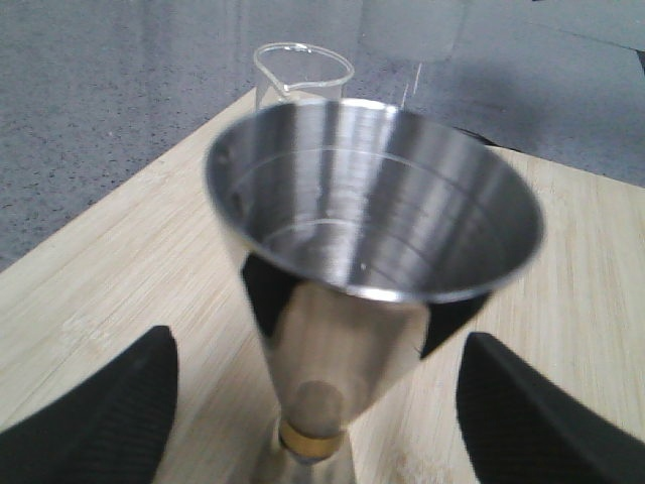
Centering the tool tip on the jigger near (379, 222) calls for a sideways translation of 1 cm right.
